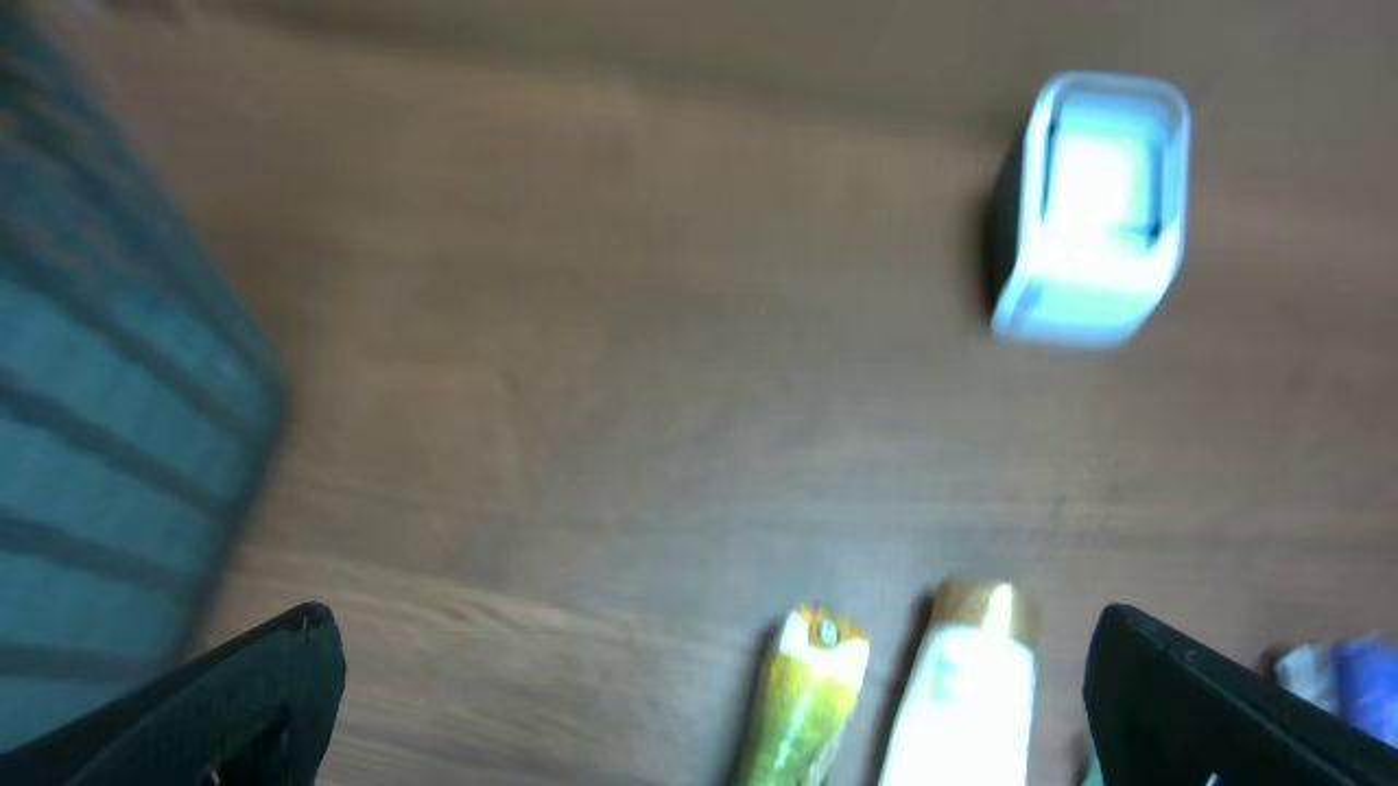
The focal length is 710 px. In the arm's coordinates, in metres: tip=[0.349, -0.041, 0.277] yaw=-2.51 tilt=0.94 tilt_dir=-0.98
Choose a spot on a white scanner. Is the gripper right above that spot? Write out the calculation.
White scanner: at (1093, 208)
Going straight down, the gripper lands at: (662, 733)
Offset right in the picture ≈ 0.237 m
Offset up in the picture ≈ 0.271 m
Picture right, in the arm's axes = (cos(yaw), sin(yaw)) = (cos(-2.51), sin(-2.51)) = (-0.807, -0.590)
Picture up, in the arm's axes = (-sin(yaw), cos(yaw)) = (0.590, -0.807)
Move = offset right × picture right + offset up × picture up = 0.237 × (-0.807, -0.590) + 0.271 × (0.590, -0.807) = (-0.031, -0.359) m
Target = tip + move = (0.349, -0.041) + (-0.031, -0.359) = (0.318, -0.400) m
Length of the move = √((-0.031)² + (-0.359)²) = 0.360 m
Lined up (within 0.02 m)? 0.360 ≥ 0.02, so no
